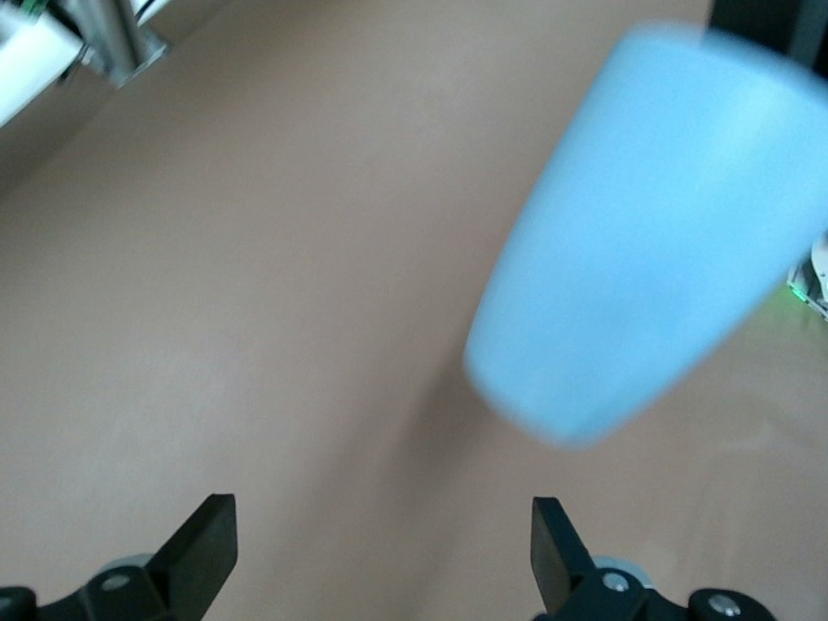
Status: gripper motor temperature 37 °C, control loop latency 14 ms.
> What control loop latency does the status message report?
The reported control loop latency is 14 ms.
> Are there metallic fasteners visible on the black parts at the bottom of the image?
Yes, round metallic fasteners are visible on the black parts.
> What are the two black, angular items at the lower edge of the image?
Gripper fingers.
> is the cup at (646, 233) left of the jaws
No
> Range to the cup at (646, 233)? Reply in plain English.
The camera sees the cup at (646, 233) at a depth of 18.3 centimetres.
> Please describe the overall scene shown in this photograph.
The view shows a plain, brownish-beige surface with a blurred light blue object, tapered and rounded at its end, in the upper right. Two black gripper fingers extend into view along the bottom edge. Parts of other equipment, including a metallic cylinder, appear near the edges of the image.
